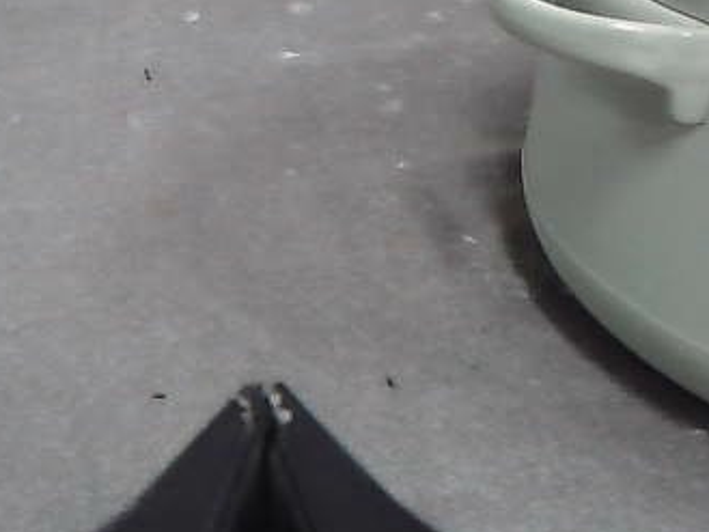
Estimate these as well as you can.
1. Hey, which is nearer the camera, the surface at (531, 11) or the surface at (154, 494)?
the surface at (154, 494)
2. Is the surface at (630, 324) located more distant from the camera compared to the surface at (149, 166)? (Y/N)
N
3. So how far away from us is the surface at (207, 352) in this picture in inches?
approximately 12.8 inches
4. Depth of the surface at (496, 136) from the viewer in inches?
approximately 17.9 inches
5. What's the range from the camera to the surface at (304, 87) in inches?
approximately 19.6 inches
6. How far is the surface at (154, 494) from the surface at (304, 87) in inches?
approximately 16.3 inches
